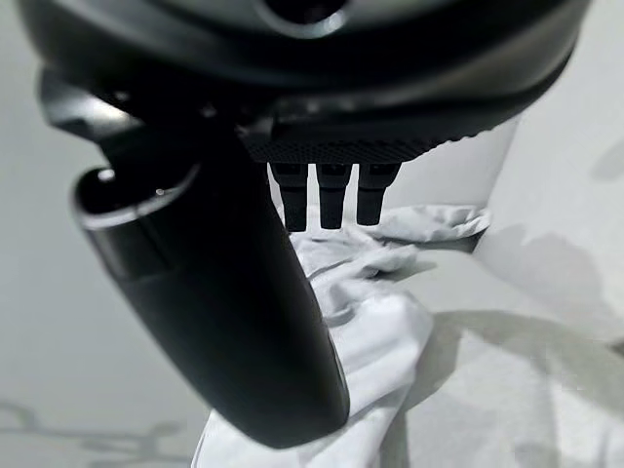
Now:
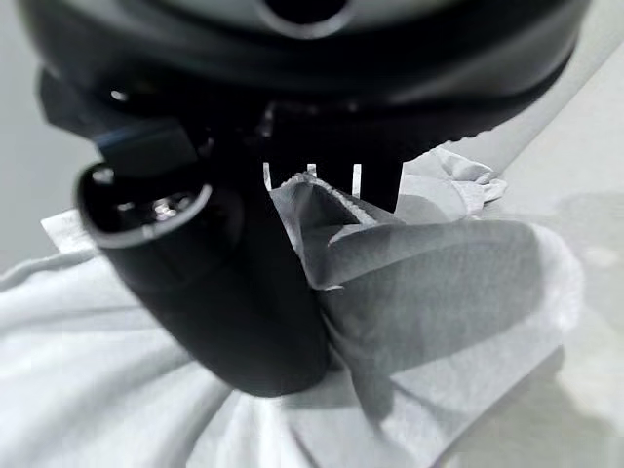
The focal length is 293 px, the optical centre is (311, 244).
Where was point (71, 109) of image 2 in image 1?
on the gripper
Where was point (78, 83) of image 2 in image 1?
on the gripper
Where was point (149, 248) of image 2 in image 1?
on the gripper
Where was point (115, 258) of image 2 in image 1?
on the gripper
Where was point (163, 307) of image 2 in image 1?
on the gripper
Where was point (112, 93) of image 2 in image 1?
on the gripper
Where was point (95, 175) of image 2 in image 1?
on the gripper
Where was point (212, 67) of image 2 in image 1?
on the gripper
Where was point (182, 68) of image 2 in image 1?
on the gripper
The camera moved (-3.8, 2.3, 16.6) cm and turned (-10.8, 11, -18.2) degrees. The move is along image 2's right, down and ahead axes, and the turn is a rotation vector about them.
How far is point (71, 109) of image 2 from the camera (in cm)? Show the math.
Same point in image 1: it moves with the camera, so can't triangulate
Depth by eye ≈ 5.5 cm
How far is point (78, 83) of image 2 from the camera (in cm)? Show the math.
Same point in image 1: it moves with the camera, so can't triangulate
Depth by eye ≈ 5.2 cm
